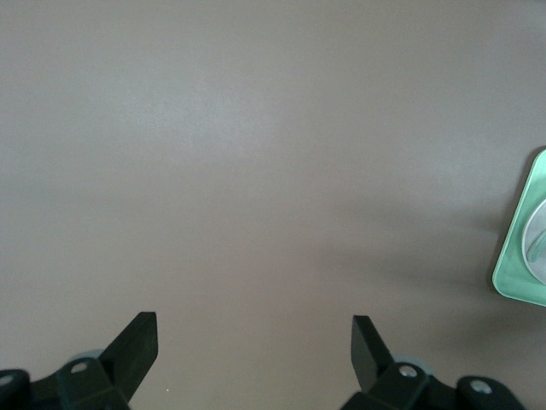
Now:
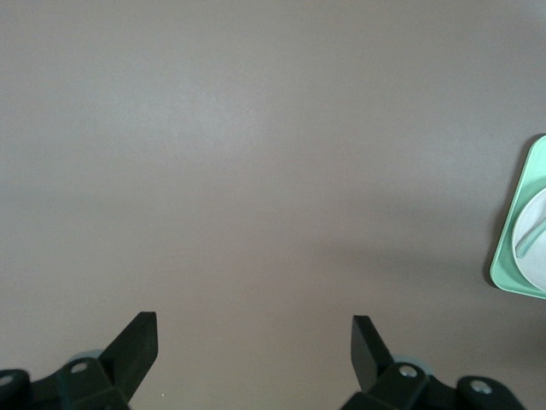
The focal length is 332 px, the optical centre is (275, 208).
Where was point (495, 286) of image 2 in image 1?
[497, 292]
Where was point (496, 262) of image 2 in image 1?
[499, 269]
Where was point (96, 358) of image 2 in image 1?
on the gripper
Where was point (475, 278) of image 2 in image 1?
[478, 284]
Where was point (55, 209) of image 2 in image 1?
[69, 205]
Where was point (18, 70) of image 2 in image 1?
[39, 68]
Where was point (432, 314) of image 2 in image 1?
[435, 318]
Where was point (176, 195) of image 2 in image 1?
[188, 194]
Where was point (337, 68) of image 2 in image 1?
[350, 76]
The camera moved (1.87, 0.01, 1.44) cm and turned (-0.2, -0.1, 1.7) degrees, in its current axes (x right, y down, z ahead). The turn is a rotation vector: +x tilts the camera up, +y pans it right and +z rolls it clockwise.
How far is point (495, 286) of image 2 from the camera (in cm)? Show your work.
Match in image 1: (497, 292)
Lens distortion: small
Corrected for the turn = (497, 292) rotated by (0.2, 0.1, -1.7) degrees = (500, 284)
Shift in x = 500 - 495 = 5 px, too small to triangulate
Estimated depth ~ 56.7 cm
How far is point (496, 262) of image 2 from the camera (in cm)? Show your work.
Match in image 1: (499, 269)
Lens distortion: small
Corrected for the turn = (499, 269) rotated by (0.2, 0.1, -1.7) degrees = (501, 261)
Shift in x = 501 - 496 = 5 px, too small to triangulate
Estimated depth ~ 55.3 cm
